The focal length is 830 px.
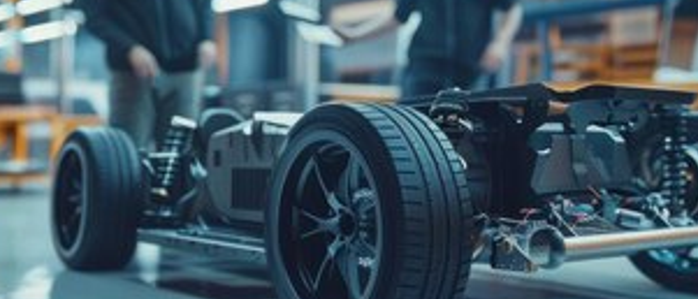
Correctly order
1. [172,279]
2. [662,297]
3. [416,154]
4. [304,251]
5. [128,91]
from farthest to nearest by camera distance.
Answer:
1. [128,91]
2. [172,279]
3. [662,297]
4. [304,251]
5. [416,154]

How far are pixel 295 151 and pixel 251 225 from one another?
78 centimetres

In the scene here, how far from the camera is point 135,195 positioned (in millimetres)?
3412

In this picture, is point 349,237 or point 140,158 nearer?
point 349,237

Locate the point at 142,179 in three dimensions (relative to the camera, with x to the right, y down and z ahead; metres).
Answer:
(-0.84, 0.12, 3.45)

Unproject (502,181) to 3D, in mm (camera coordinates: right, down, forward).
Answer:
(452, 95, 2428)

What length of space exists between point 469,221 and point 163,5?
251 cm

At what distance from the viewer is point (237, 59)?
1558cm

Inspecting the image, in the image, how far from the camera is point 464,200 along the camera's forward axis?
196cm

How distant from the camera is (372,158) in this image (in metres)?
2.02

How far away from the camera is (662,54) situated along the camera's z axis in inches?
251

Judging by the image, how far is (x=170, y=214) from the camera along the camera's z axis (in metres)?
3.43

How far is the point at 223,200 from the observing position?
3104 millimetres

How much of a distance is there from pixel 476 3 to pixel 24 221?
11.7ft

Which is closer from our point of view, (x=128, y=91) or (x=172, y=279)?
(x=172, y=279)

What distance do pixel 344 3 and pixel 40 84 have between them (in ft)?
21.5

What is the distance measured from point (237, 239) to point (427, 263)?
1119 millimetres

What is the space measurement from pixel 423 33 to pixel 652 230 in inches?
73.6

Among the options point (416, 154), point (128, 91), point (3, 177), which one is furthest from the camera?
point (3, 177)

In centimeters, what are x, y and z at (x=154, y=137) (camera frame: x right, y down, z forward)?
(-96, -6, 416)

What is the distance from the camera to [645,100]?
2.33 meters

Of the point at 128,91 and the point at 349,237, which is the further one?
the point at 128,91

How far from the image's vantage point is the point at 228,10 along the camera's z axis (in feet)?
48.4
